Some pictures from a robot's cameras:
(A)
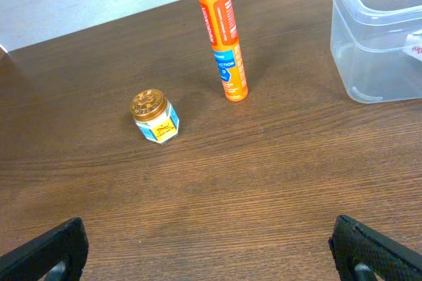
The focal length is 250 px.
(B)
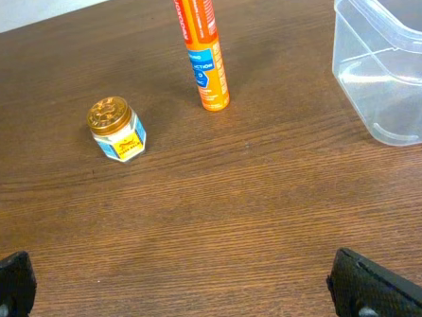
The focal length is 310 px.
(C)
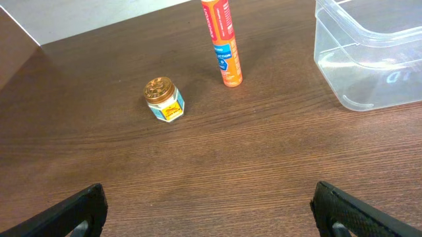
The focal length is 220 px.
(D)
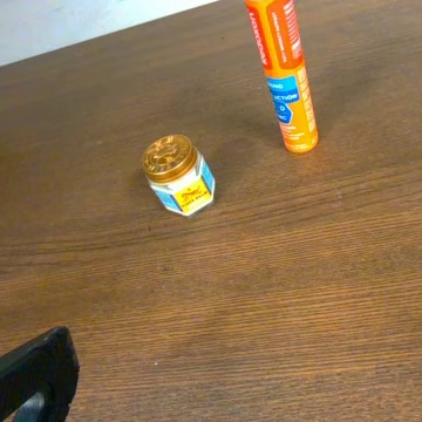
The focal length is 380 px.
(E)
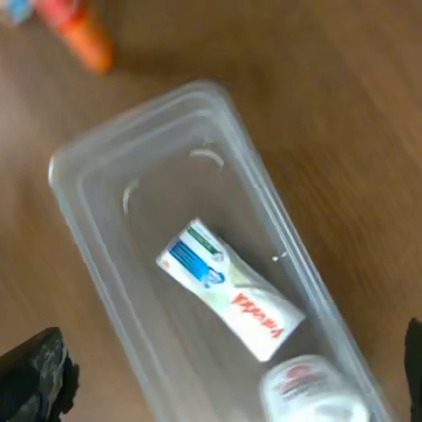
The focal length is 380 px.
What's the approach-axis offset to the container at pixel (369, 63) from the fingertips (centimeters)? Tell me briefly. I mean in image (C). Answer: About 11.3 centimetres along the axis.
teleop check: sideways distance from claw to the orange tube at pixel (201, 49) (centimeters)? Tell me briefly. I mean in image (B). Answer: 1.3 centimetres right, roughly.
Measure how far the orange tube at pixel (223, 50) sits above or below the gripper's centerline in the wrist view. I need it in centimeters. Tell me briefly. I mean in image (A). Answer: Should be 4.1 centimetres up.
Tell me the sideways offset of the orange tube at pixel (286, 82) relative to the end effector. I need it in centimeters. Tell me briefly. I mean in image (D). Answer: About 1.5 centimetres right, I think.
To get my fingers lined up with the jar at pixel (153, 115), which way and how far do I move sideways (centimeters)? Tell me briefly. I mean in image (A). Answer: About 6.0 centimetres left.
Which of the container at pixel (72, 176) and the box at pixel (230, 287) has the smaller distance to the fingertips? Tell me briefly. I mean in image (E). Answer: Go with the box.
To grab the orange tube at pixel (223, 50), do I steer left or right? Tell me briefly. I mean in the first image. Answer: Going by the photo, right.
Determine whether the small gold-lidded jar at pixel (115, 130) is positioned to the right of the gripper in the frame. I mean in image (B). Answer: No.
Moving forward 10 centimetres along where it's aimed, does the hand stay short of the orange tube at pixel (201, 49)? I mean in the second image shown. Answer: Yes.
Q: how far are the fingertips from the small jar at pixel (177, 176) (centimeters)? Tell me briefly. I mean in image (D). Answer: Looks like 18.7 centimetres.
